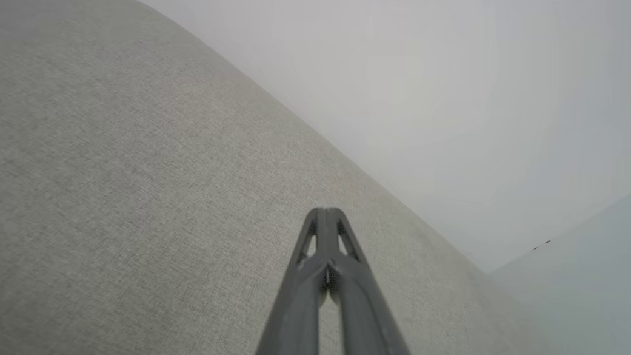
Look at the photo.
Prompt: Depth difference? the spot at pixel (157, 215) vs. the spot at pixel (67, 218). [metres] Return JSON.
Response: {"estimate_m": 0.034}

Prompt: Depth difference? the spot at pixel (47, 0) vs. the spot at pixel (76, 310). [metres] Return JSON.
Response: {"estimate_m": 0.146}

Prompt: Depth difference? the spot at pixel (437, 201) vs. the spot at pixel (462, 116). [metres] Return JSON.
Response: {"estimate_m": 0.123}

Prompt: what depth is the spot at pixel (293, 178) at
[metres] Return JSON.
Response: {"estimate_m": 0.330}

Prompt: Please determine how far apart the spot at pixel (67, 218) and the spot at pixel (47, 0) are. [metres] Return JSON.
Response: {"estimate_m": 0.273}

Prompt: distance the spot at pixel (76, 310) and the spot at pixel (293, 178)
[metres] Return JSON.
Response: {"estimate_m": 0.214}

